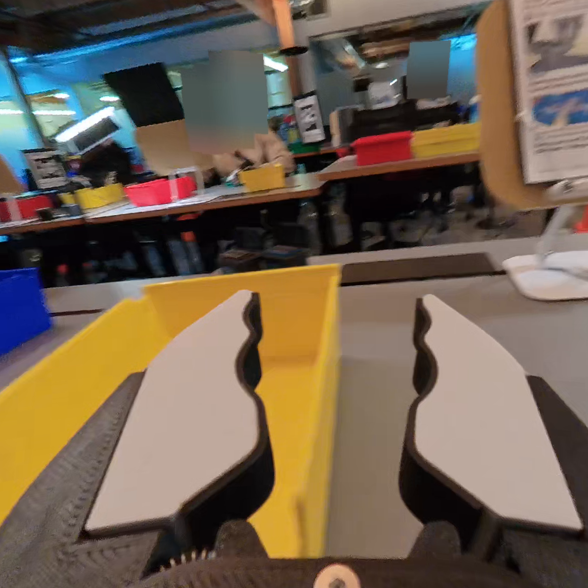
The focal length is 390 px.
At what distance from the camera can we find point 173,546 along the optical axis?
0.06 meters

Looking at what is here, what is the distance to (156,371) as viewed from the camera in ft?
0.32

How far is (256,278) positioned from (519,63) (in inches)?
14.35

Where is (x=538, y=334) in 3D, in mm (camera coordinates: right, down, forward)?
(267, 45, 389)

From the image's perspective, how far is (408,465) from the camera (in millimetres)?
69

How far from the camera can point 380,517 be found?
0.779 feet

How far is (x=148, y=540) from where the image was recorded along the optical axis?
0.06 m

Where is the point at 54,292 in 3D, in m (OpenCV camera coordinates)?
(-0.516, 0.004, 0.951)

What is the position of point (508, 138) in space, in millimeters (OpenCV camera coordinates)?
(239, -168, 415)

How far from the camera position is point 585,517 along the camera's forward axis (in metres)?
0.05

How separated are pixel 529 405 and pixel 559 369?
32.7 cm

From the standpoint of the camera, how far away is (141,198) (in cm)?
221.8

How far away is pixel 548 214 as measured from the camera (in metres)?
2.04

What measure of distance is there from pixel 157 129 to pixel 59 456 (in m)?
2.10

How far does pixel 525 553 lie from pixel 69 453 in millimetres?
79

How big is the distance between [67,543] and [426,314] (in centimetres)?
9.4

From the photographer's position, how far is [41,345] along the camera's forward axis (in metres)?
0.67

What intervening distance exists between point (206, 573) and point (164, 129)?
6.957 ft
